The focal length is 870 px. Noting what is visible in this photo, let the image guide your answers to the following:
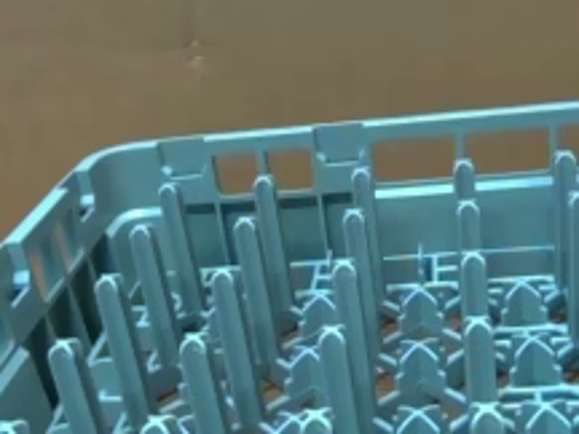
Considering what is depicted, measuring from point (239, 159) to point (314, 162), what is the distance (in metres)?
0.059

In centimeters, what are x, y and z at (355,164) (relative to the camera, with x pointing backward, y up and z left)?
(-50.6, 3.0, -3.9)

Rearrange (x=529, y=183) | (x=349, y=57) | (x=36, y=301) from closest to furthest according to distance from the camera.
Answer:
(x=36, y=301)
(x=529, y=183)
(x=349, y=57)

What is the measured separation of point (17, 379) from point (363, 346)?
161 millimetres

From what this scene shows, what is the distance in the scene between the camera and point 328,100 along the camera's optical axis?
23.44 inches

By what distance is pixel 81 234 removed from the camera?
0.485 meters

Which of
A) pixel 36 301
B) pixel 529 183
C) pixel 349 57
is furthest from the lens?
pixel 349 57

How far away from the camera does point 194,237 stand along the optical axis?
53.6 centimetres

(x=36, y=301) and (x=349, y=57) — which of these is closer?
(x=36, y=301)

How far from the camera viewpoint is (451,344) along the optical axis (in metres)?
0.439

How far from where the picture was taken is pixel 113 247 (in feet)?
1.656

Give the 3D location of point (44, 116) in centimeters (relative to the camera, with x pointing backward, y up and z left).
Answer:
(-62.3, 7.0, 17.1)

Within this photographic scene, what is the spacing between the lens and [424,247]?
0.504 metres

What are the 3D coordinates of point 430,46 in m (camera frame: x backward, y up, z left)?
(-0.573, 0.111, -0.093)

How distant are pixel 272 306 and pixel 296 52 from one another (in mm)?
187

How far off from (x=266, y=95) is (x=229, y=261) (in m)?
0.128

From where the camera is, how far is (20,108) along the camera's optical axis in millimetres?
622

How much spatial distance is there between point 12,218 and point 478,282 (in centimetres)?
36.5

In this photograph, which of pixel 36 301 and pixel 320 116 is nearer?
pixel 36 301

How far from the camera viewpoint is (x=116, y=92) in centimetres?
61.0

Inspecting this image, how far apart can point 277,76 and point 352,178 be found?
0.120 meters

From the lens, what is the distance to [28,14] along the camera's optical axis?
59.7 centimetres

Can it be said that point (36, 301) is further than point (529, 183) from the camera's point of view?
No
